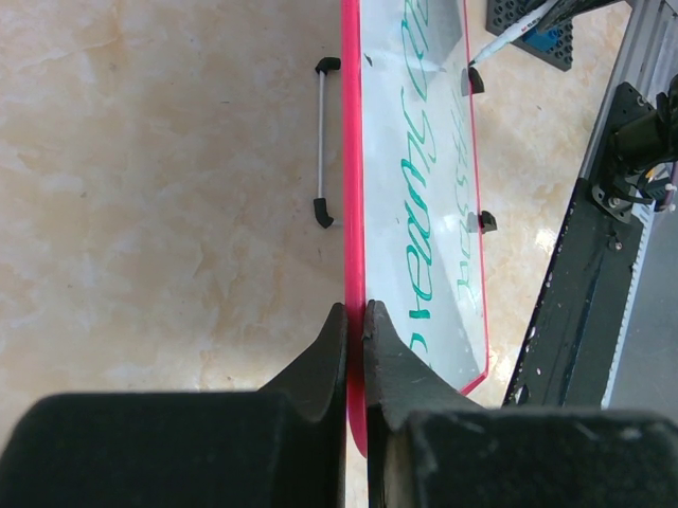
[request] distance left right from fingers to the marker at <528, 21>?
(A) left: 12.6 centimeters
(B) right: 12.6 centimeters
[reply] B
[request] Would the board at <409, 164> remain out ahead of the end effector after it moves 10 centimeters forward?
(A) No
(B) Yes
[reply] A
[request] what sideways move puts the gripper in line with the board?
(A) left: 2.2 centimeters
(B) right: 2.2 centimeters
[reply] B
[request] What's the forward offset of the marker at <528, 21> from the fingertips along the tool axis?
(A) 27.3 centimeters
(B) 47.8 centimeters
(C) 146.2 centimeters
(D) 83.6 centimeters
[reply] A
